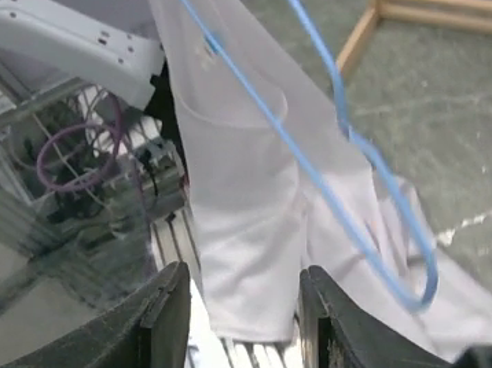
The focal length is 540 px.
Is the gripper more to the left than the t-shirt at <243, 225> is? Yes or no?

No.

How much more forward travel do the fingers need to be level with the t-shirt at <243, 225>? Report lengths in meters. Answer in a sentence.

Projected onto the approach axis, the distance from the fingertips to the t-shirt at <243, 225> comes to 0.269 meters.

